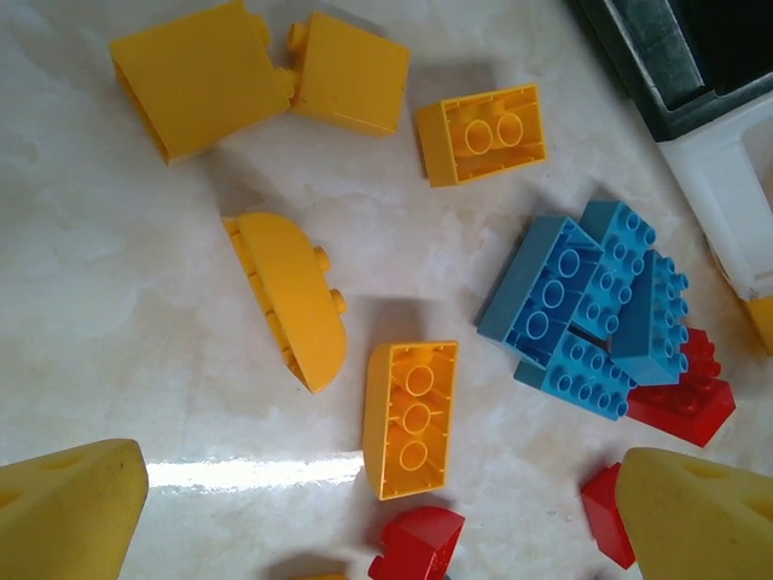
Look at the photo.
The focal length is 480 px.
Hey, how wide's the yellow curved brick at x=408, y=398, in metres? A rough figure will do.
0.04 metres.
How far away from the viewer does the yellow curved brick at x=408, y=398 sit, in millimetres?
193 millimetres.
